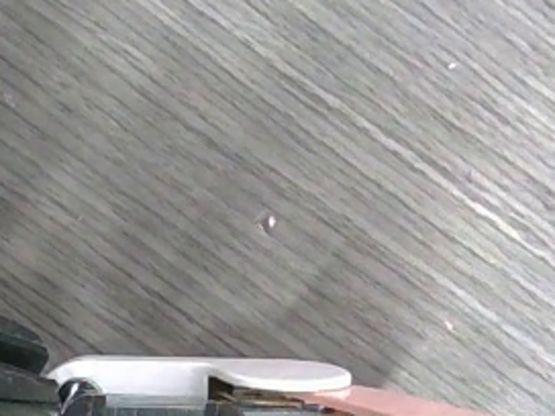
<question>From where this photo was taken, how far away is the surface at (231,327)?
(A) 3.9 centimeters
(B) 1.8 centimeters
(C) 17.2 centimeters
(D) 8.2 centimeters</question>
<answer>C</answer>
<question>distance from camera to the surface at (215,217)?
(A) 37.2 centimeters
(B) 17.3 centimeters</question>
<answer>B</answer>
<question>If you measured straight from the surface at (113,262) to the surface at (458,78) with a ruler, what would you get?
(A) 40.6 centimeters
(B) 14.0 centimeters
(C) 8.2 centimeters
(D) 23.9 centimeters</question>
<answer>C</answer>
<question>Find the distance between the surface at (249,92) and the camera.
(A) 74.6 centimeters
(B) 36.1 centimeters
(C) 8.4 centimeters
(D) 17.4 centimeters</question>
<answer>D</answer>
